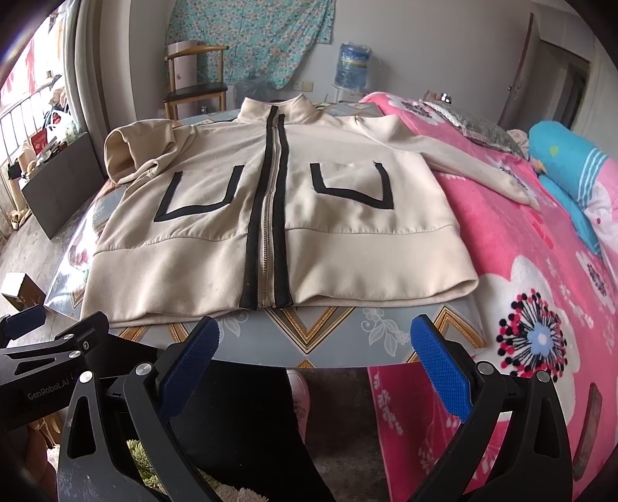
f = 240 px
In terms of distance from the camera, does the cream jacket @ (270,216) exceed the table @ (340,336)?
Yep.

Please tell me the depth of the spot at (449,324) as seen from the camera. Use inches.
7.9 inches.

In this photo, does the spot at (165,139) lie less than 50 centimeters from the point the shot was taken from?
Yep.

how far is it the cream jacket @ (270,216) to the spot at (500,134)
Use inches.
40.8 inches.

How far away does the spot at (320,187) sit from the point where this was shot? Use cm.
28.6 centimeters.

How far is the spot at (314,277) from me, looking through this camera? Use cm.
21.3 centimeters.

